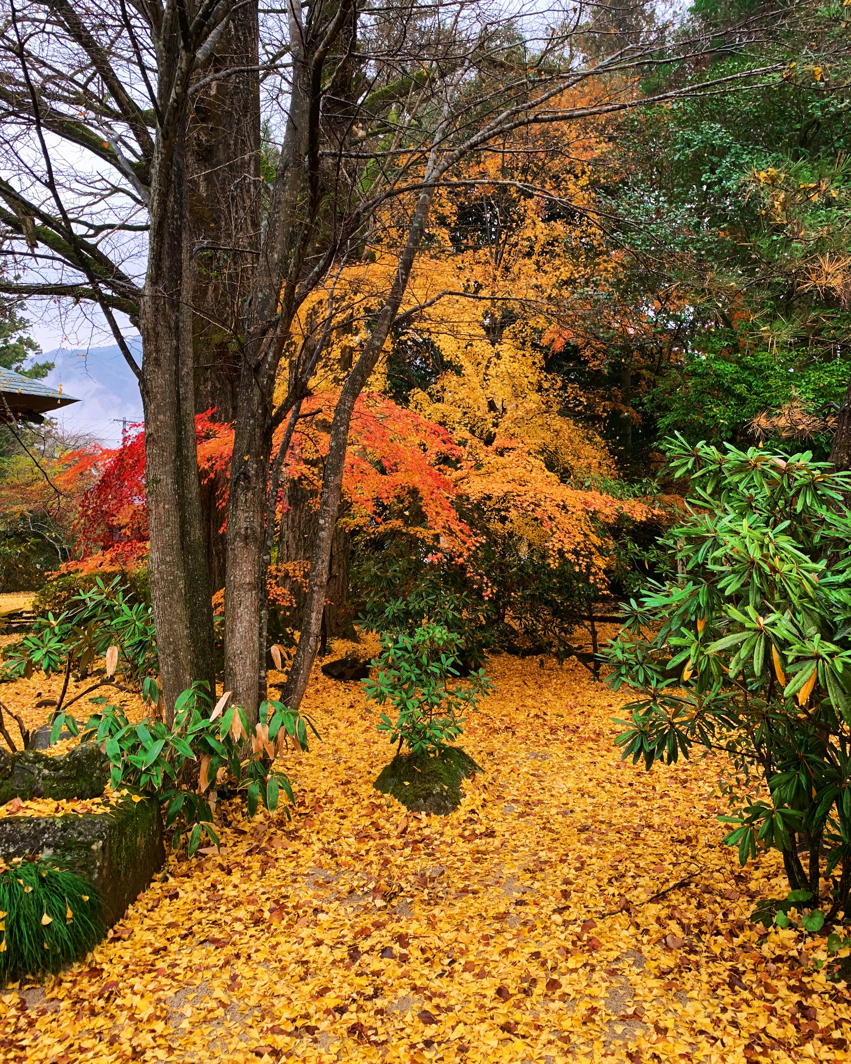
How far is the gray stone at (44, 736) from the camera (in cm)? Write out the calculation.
Edges: (28, 747), (68, 729)
Physical span ≈ 32.0 cm
Apparent span = sqrt((68 - 28)^2 + (747 - 729)^2) = 44 px
Focal length ≈ 680 px
Distance from the camera = focal length * physical span / apparent span = 680 * 32.0 / 44 = 494.5 cm
